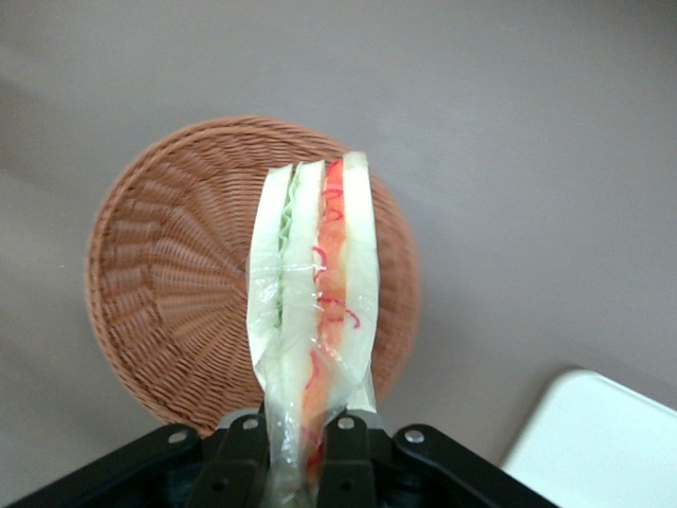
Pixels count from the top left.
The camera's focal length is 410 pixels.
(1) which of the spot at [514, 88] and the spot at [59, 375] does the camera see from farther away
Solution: spot at [59, 375]
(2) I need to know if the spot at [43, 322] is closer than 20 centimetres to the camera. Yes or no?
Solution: no
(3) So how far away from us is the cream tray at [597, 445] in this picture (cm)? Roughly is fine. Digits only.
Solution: 40
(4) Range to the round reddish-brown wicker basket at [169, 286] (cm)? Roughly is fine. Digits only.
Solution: 40
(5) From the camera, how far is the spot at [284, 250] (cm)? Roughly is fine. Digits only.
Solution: 15
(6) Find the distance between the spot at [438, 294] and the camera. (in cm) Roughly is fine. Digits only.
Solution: 40
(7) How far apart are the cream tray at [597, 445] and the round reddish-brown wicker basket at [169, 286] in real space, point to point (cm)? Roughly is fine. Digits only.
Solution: 45
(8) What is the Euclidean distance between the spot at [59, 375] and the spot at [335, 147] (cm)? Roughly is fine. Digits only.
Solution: 38
